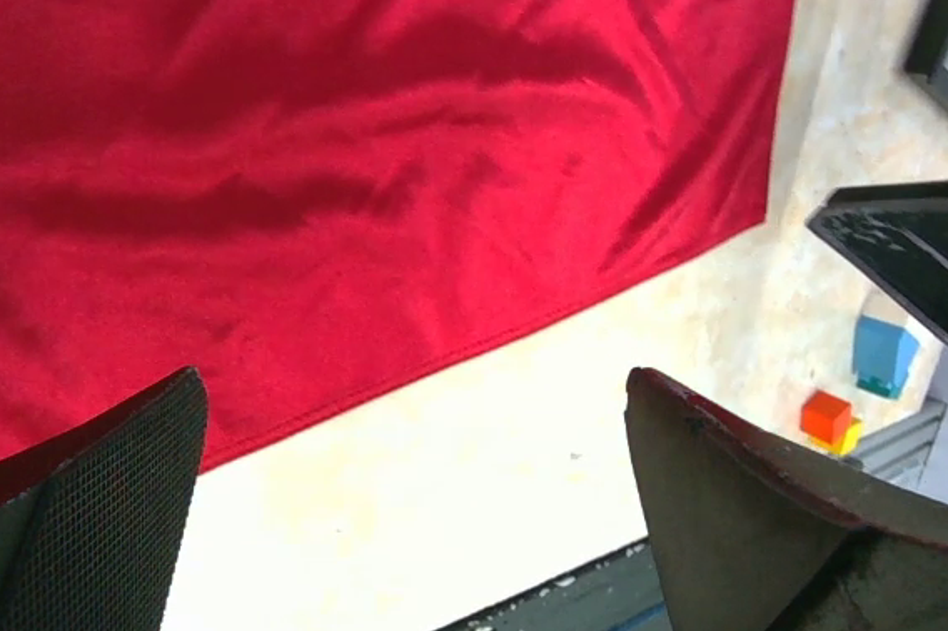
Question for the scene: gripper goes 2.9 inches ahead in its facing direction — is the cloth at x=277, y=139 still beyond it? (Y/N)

Y

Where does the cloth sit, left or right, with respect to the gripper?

left

